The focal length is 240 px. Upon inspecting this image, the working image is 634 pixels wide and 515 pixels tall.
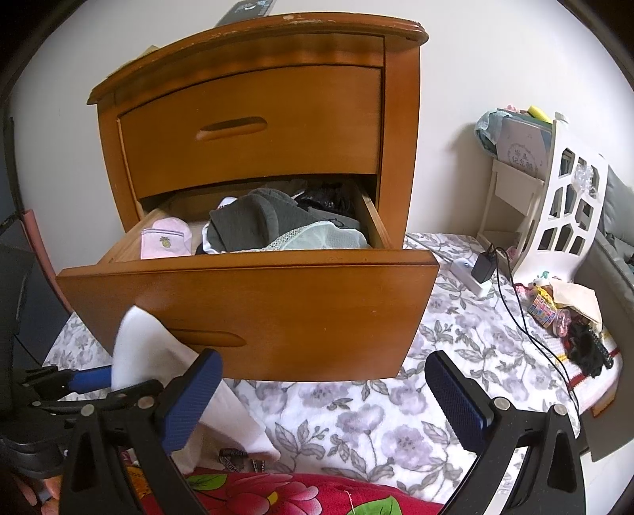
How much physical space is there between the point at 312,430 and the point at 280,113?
41.9 centimetres

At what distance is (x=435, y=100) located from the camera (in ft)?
1.594

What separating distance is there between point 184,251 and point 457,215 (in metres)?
0.796

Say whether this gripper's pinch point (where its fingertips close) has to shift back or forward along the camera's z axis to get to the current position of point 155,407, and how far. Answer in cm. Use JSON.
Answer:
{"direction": "back", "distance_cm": 6.7}

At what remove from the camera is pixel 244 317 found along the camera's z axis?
17.2 centimetres

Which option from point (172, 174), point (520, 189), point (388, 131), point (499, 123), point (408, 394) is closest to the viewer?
point (388, 131)

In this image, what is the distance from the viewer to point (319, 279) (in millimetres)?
150

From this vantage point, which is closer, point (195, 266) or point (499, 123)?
point (195, 266)

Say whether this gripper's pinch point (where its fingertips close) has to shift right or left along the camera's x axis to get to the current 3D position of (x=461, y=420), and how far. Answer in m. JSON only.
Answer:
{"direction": "right", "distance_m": 0.053}

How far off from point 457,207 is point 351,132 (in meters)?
0.607

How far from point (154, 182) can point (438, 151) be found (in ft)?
2.321

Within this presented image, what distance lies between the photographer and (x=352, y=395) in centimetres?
33.6

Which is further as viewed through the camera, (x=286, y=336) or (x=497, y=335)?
(x=497, y=335)

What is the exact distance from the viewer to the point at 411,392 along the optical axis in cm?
33.2

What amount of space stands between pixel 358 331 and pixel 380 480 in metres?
0.233

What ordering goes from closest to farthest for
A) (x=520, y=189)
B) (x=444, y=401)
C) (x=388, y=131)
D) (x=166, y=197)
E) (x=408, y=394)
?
(x=444, y=401), (x=388, y=131), (x=408, y=394), (x=166, y=197), (x=520, y=189)

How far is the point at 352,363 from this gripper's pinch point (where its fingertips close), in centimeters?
9.6

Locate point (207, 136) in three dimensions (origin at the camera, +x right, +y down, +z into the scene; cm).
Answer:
(-15.0, -18.7, 25.5)

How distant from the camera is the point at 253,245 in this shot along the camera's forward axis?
259 mm

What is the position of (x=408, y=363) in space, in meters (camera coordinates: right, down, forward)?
(0.148, 0.142, 0.374)

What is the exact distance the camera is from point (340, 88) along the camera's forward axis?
0.223 metres

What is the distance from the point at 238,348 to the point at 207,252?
15.7cm

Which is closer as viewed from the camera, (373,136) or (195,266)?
(195,266)

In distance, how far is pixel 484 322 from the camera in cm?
42.9

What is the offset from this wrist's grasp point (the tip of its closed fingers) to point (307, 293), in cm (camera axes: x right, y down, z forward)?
(-1.0, -2.7, 2.9)

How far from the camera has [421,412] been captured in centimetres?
30.3

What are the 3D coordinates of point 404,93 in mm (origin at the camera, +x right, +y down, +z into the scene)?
(101, -224, 217)
